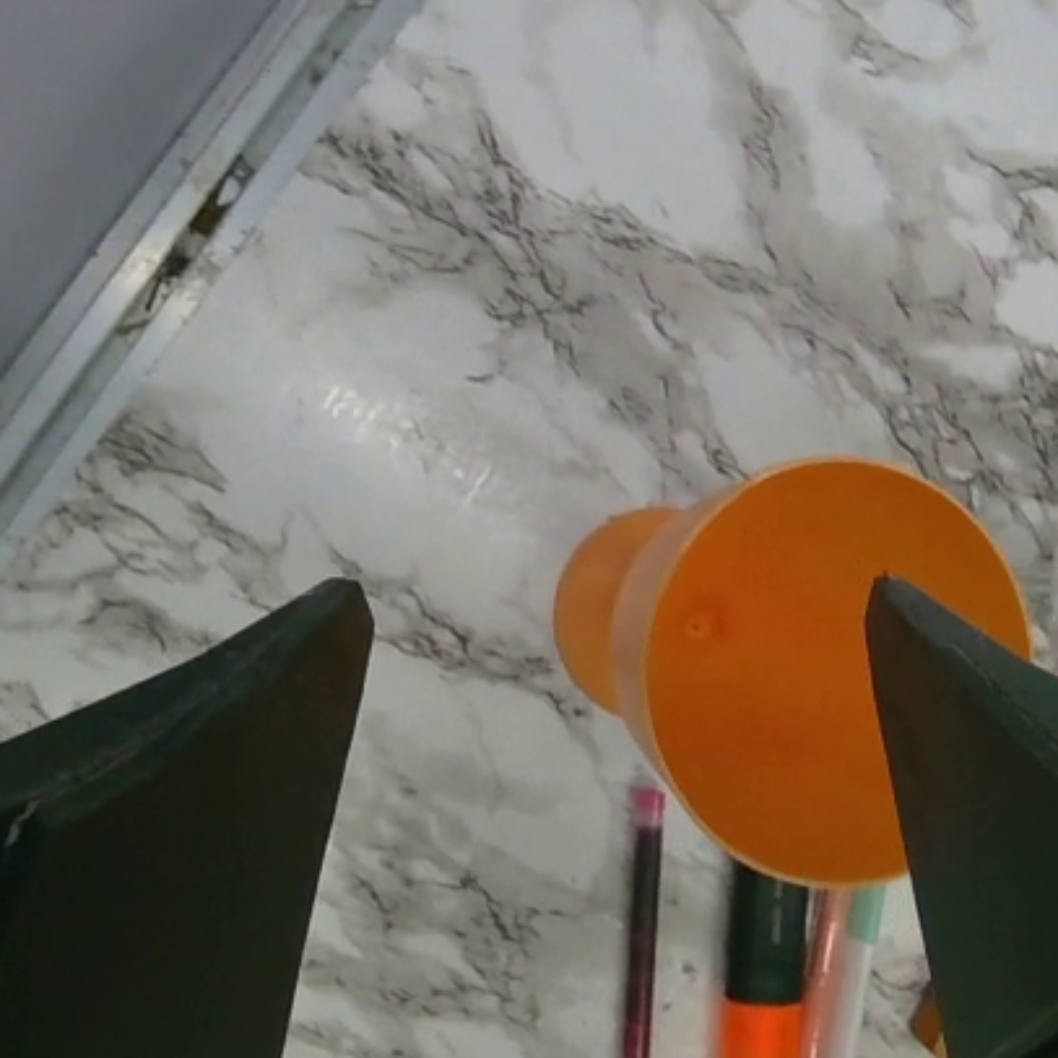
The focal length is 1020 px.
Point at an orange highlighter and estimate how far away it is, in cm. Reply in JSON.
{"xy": [768, 908], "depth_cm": 34.6}
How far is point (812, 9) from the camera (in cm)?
38.9
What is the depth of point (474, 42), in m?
0.359
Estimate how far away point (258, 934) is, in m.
0.108
